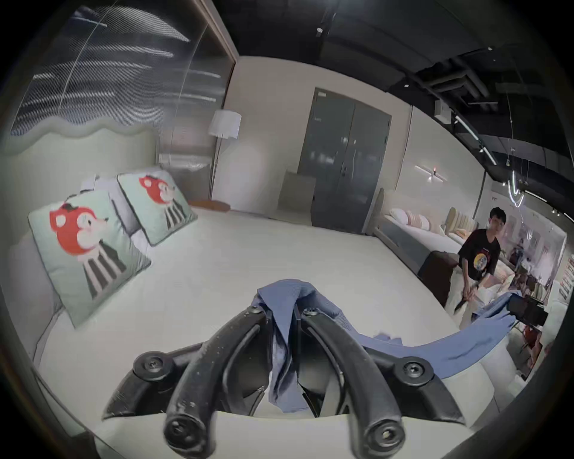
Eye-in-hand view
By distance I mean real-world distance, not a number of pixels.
Query: Now find how far point column 192, row 111 is from point column 368, row 275. No need to be exact. Use a full sentence.
Result: From point column 368, row 275 to point column 192, row 111 it is 2.2 m.
Query: Need the closer of point column 340, row 88 and point column 154, row 186 to the camera. Use a full sentence.
Result: Of point column 154, row 186 and point column 340, row 88, the one nearer the lens is point column 154, row 186.
Query: Let me know the depth of point column 271, row 132. No need to be exact. Use a full sentence.
Result: In camera coordinates, point column 271, row 132 has a depth of 2.3 m.
Query: How far away from the viewer does point column 184, row 143 sit? No need to be exact. Use a full sentence.
Result: From where the picture was taken, point column 184, row 143 is about 1.5 m away.
Query: Tell me which of point column 368, row 275 and point column 214, row 285 sits nearer to the lens. Use a full sentence.
Result: Measured from the camera, the closer of point column 368, row 275 and point column 214, row 285 is point column 214, row 285.
Query: What's the distance between point column 340, row 88 and point column 214, row 285? No need to be exact. Use a full sentence.
Result: The direct distance between point column 340, row 88 and point column 214, row 285 works out to 3.1 m.
Query: What's the length of the vector from point column 184, row 143 to point column 271, row 132? No need to be exact. Use a full sentence.
Result: The estimated distance from point column 271, row 132 to point column 184, row 143 is 1.4 m.
